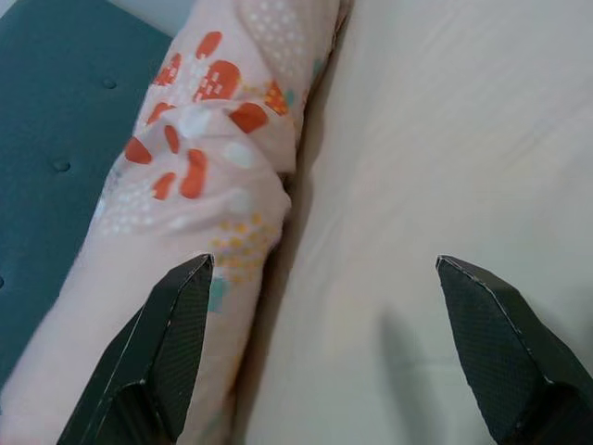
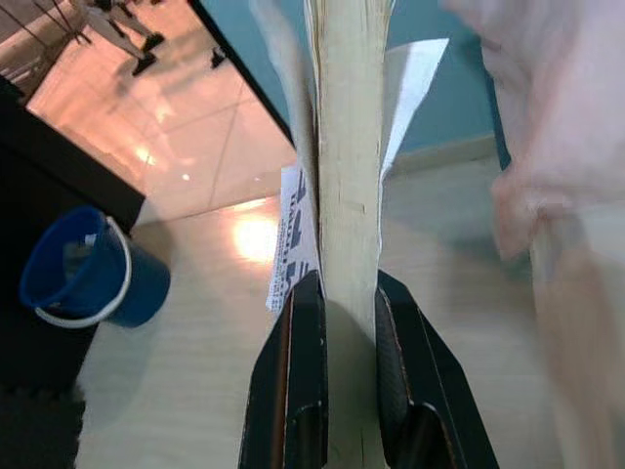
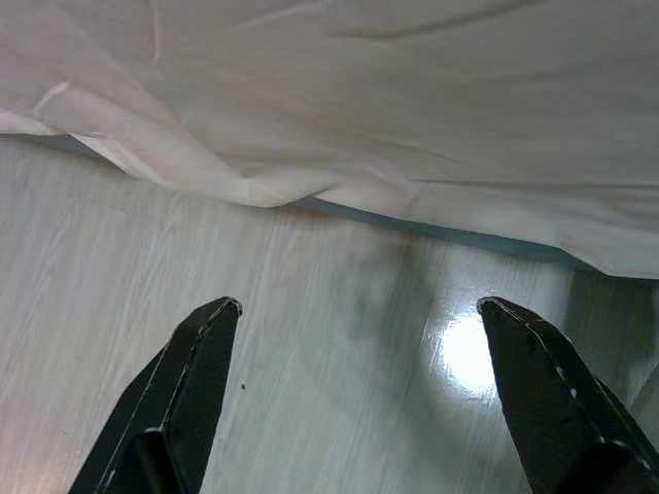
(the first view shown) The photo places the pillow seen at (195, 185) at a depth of 319mm.
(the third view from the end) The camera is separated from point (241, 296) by 328mm.
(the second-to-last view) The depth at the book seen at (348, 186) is 86mm.
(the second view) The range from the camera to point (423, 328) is 79mm.
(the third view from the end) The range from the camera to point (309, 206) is 381mm.
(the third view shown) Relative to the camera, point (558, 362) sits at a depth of 78mm.
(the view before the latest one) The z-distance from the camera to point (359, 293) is 83mm.
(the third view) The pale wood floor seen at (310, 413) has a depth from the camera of 470mm.
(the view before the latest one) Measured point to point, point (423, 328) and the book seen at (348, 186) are 33mm apart.
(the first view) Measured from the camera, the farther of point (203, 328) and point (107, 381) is point (203, 328).
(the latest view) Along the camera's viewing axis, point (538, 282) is 438mm out.
